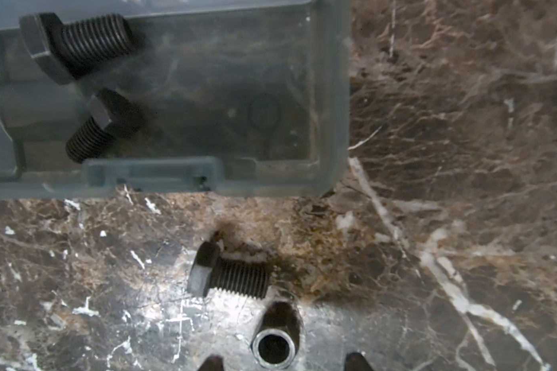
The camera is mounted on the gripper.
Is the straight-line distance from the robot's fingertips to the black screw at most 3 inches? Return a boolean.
True
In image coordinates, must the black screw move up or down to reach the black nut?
Down.
